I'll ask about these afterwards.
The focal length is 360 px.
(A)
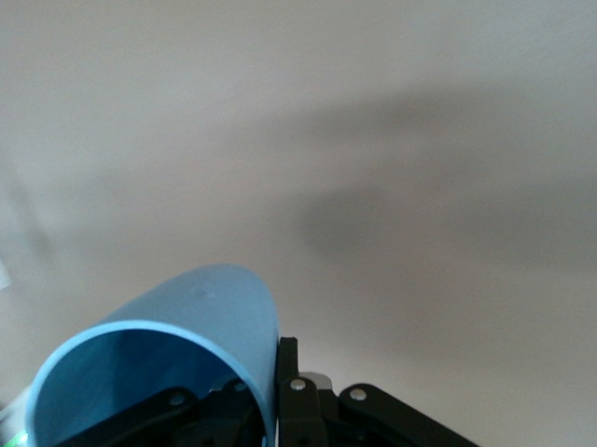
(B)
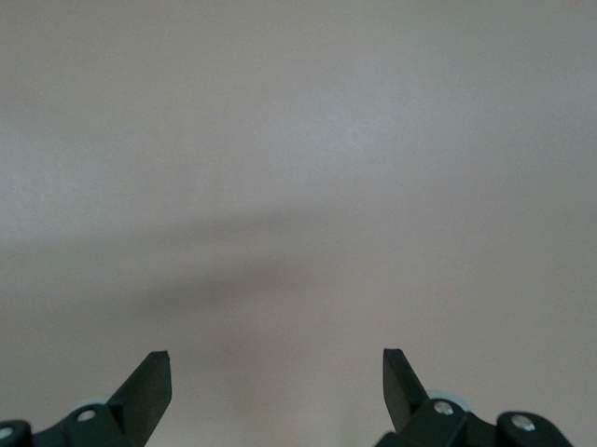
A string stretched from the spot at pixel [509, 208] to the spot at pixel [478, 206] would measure 54 millimeters.
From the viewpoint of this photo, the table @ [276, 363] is 641 millimeters away.
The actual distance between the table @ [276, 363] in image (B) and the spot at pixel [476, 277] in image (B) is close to 378 millimeters.
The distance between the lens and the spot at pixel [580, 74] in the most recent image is 560 millimeters.
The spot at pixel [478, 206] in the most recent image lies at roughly 593 millimeters from the camera.
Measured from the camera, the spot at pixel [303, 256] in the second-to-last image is 376 millimeters away.
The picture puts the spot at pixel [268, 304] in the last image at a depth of 624 millimeters.
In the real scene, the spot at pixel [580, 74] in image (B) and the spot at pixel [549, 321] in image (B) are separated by 410 millimeters, point to point.
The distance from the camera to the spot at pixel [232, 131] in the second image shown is 577 millimeters.
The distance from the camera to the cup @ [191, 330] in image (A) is 108 millimeters.
